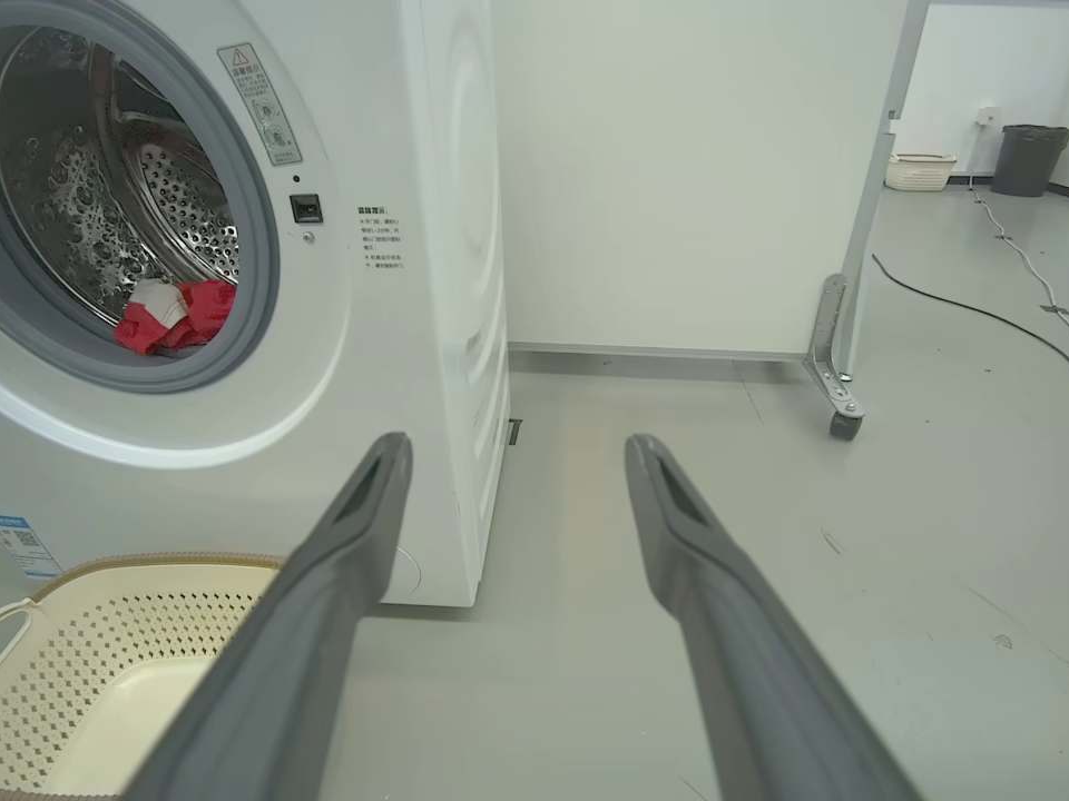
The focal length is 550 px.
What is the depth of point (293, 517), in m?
0.552
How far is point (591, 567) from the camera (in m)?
0.683
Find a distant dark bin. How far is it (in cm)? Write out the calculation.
Pixel: (1030, 158)
Edge pixels: (999, 152), (1055, 166)
Span in pixels = sqrt((1055 - 999)**2 + (166 - 152)**2) = 58 px
Actual span ~ 24.5 cm
Depth = focal length * actual span / span in pixels = 550 * 24.5 / 58 = 232.3 cm
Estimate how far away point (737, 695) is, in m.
0.061
